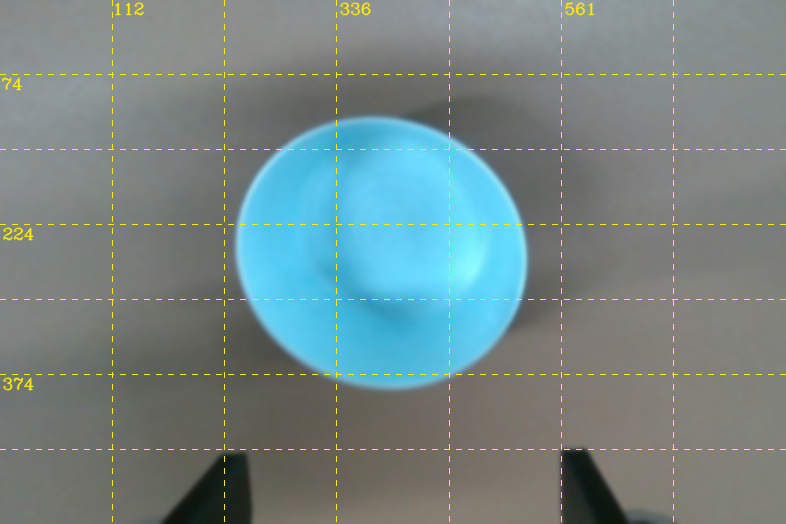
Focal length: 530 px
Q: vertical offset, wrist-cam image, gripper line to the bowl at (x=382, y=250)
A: up: 2.2 inches
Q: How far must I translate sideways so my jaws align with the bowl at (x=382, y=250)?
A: left: 0.7 inches
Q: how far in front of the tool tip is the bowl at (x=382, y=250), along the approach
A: 4.2 inches
